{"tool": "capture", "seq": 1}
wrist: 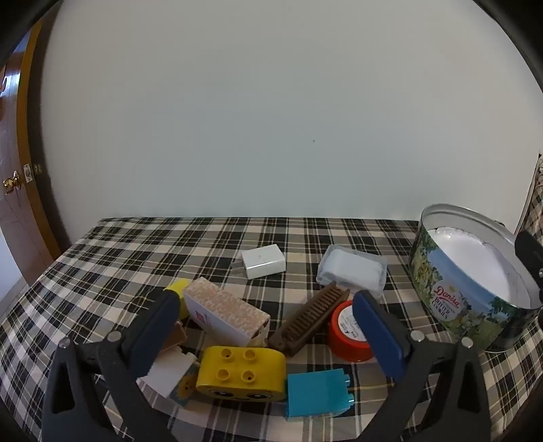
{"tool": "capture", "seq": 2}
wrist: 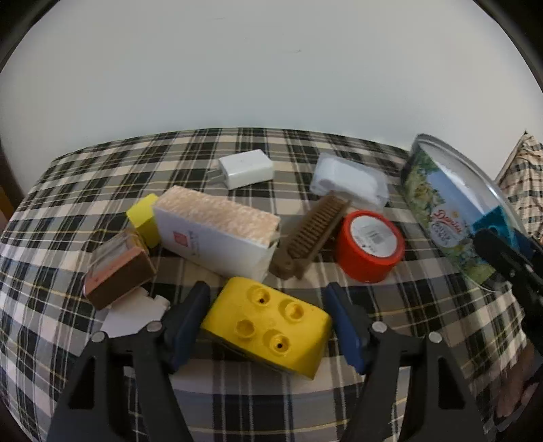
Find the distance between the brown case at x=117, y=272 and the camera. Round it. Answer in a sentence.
The camera is 3 inches from the brown case at x=117, y=272.

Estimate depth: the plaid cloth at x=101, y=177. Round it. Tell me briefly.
Depth: 8 inches.

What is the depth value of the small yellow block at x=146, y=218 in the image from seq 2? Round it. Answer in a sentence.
It's roughly 5 inches from the lens.

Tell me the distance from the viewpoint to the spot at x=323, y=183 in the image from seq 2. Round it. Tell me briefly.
Roughly 7 inches.

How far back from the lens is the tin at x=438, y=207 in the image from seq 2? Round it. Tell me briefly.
Roughly 6 inches from the viewpoint.

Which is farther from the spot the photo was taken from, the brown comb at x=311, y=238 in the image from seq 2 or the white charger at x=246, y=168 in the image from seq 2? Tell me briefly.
Probably the white charger.

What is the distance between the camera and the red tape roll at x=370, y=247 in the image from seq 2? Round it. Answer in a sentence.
I'd say 5 inches.

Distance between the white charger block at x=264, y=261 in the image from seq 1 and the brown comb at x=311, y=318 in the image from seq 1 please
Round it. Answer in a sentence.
It's about 4 inches.

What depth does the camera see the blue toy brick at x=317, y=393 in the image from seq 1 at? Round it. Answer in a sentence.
The camera is 4 inches from the blue toy brick at x=317, y=393 in the image from seq 1.

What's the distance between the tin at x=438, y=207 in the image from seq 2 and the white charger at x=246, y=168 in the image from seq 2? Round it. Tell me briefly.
About 8 inches.

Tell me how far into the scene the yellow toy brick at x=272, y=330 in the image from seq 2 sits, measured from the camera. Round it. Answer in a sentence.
That's 3 inches.

